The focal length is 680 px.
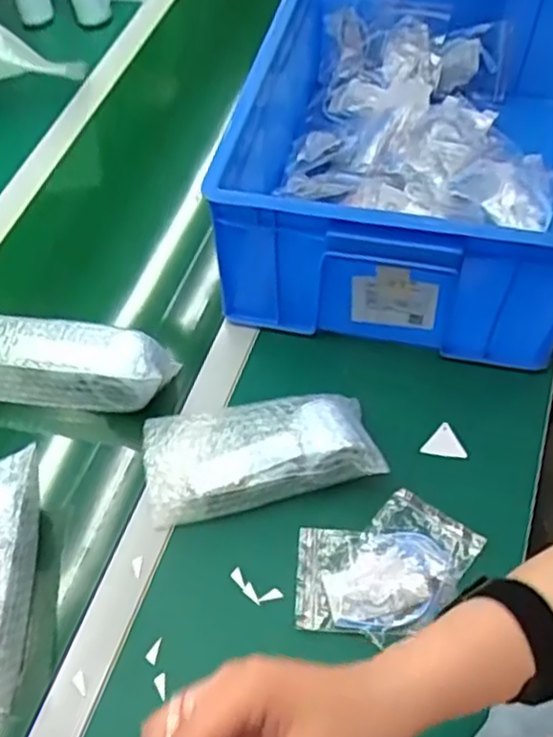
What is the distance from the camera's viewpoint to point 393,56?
92.4cm

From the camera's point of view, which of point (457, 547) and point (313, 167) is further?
point (313, 167)

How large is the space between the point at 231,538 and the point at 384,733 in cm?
32.4

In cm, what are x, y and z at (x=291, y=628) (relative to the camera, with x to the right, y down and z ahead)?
(1.3, 21.6, 53.4)

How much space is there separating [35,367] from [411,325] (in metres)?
0.366

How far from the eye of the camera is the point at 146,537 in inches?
22.89

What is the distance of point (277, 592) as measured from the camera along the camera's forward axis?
0.555 m

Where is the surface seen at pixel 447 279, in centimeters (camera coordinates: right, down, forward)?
(15.0, -7.3, 63.3)

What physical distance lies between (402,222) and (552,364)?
0.218 meters

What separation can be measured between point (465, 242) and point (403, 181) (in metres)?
0.250

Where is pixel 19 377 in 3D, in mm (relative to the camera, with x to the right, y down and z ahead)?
(-250, 11, 653)

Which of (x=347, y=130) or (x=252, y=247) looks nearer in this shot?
(x=252, y=247)

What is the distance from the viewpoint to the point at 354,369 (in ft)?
2.292

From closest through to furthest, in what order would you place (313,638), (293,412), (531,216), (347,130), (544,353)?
(313,638) → (293,412) → (544,353) → (531,216) → (347,130)

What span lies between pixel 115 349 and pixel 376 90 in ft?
1.670

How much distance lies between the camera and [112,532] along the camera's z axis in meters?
0.586

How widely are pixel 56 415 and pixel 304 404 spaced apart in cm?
26.7

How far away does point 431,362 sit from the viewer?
70.3 centimetres

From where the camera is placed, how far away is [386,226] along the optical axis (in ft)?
1.946

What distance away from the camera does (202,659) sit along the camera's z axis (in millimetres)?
523

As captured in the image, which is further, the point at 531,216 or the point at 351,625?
the point at 531,216

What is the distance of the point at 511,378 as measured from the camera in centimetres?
69.1

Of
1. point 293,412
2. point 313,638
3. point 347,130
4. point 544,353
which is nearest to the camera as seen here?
point 313,638
